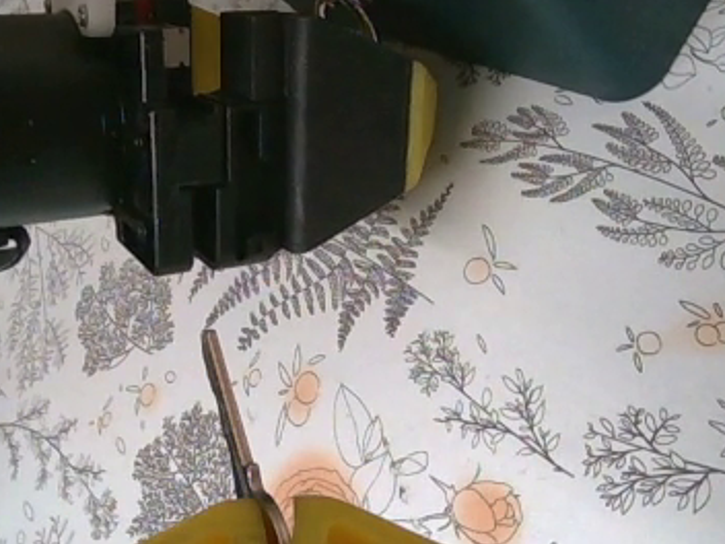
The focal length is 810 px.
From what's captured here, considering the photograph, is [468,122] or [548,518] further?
[468,122]

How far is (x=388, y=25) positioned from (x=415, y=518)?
0.15 m

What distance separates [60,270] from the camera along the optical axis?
1.240 feet

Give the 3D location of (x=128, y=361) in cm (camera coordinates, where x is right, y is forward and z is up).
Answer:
(-9.5, 32.2, -3.7)

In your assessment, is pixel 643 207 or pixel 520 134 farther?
pixel 520 134

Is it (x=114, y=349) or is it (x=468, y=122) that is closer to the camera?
(x=468, y=122)

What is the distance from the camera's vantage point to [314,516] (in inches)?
3.38

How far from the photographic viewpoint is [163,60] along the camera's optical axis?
0.584 ft

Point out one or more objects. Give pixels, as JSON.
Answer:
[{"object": "key", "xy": [233, 409]}]

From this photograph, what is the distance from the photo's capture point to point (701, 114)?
8.22 inches

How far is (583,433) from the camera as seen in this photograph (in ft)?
0.66

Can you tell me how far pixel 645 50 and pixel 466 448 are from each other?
111mm

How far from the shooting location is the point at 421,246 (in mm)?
249

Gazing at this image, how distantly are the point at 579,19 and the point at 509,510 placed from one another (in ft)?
0.39

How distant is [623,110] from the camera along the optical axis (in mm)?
222

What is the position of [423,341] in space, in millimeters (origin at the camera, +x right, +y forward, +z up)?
(17, 237, -20)

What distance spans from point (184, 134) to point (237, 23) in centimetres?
3.1

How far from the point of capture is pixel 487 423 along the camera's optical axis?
217 mm
